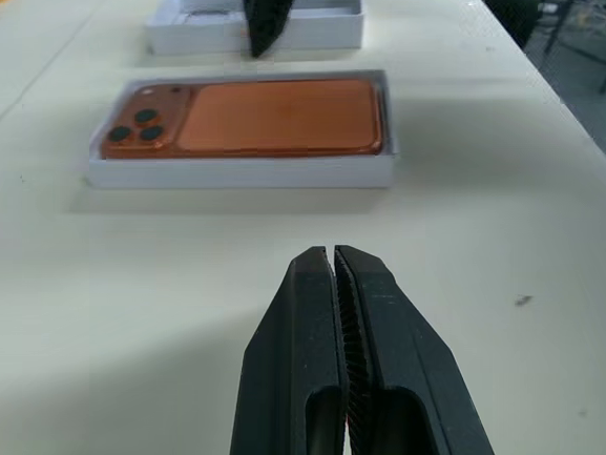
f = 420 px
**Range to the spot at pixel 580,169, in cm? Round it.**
23 centimeters

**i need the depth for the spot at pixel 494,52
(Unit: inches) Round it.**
13 inches

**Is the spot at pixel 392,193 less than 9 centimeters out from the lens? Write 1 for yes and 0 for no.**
0

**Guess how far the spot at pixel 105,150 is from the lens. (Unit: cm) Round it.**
23 centimeters

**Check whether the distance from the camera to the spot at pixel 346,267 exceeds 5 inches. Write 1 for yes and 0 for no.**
0

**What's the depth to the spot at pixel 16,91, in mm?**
315 millimeters

